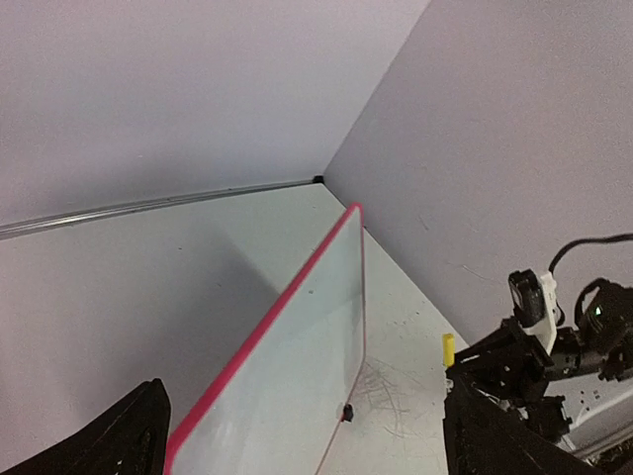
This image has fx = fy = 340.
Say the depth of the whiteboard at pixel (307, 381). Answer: 28.8 cm
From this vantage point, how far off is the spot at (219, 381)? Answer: 17.2 cm
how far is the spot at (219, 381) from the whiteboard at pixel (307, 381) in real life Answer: 13.7 cm
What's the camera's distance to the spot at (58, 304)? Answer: 36.5 cm
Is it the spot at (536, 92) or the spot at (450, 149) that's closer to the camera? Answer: The spot at (536, 92)
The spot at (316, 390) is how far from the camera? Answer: 31.5 cm
